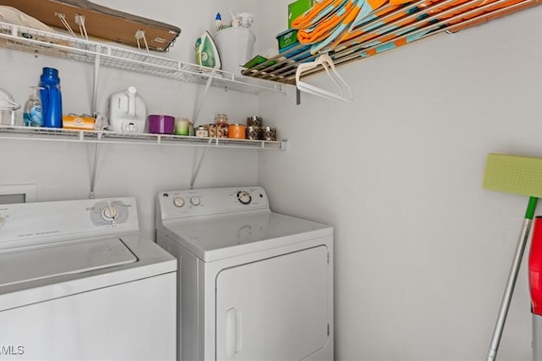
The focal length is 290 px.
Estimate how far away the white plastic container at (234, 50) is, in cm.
189.5
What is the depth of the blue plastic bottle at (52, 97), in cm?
135.3
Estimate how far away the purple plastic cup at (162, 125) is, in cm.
166.3
